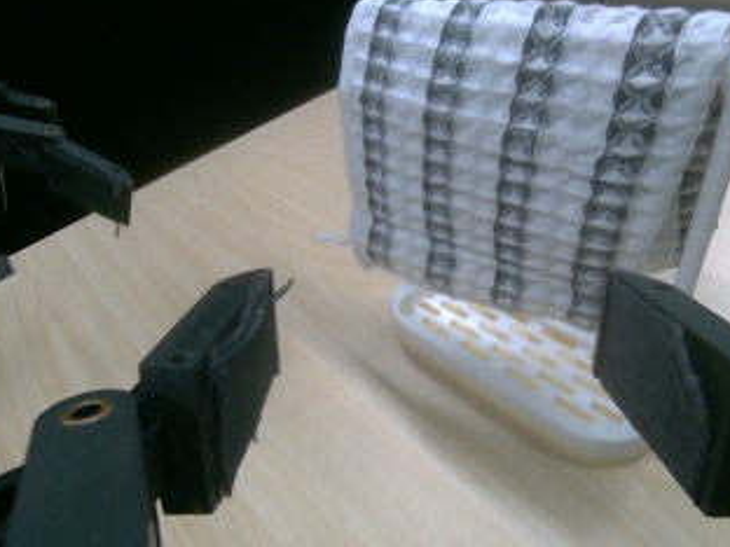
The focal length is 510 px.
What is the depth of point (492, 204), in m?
0.201
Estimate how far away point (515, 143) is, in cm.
17.9
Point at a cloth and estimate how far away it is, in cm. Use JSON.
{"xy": [529, 108], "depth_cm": 17.1}
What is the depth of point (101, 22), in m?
0.932
